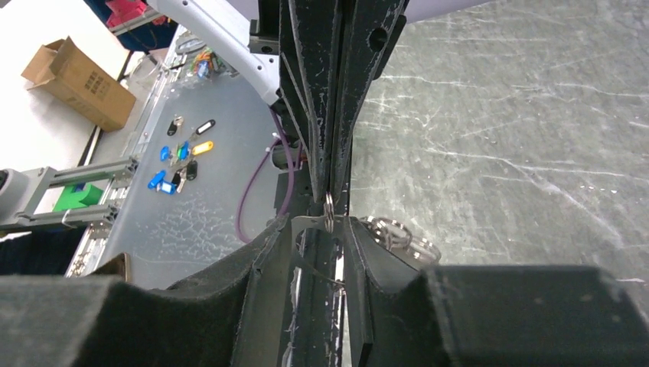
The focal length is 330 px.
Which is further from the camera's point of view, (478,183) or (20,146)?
(20,146)

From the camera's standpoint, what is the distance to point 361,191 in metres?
0.50

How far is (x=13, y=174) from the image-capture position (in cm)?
76.6

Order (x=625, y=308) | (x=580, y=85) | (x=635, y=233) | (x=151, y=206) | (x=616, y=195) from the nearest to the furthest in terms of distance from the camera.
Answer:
(x=625, y=308)
(x=635, y=233)
(x=616, y=195)
(x=580, y=85)
(x=151, y=206)

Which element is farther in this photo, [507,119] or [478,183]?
[507,119]

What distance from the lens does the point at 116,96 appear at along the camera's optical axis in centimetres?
253.4

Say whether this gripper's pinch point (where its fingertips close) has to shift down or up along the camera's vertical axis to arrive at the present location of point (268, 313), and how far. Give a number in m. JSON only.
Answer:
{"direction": "down", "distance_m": 0.017}

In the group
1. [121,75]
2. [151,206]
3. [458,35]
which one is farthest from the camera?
[121,75]

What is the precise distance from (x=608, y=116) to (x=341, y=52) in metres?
0.46

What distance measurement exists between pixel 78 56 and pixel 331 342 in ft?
9.07

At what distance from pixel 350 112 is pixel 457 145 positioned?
1.235 ft

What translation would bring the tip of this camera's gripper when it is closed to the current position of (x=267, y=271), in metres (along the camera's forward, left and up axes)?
(-0.059, 0.011, -0.006)

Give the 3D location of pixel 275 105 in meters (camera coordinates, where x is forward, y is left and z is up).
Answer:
(0.453, 0.074, 0.105)

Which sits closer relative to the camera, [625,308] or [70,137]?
[625,308]

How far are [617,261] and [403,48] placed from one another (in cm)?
46.4

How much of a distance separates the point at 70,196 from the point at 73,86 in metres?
1.96

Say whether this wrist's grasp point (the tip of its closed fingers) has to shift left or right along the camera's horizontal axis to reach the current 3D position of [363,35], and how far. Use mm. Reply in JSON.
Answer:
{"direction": "right", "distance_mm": 19}

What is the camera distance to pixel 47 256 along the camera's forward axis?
806 millimetres

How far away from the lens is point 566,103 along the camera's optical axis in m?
0.45

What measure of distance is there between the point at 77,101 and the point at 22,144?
434 mm

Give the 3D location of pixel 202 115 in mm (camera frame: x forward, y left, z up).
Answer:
(744, 288, 149)

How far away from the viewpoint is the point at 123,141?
2.45 meters

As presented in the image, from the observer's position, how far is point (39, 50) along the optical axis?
7.291 feet

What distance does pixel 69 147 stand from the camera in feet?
7.93

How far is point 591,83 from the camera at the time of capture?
0.45 meters

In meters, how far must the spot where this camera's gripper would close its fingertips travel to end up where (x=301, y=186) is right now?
0.39

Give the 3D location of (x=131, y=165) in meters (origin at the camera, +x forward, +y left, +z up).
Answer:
(0.738, 0.446, 0.037)
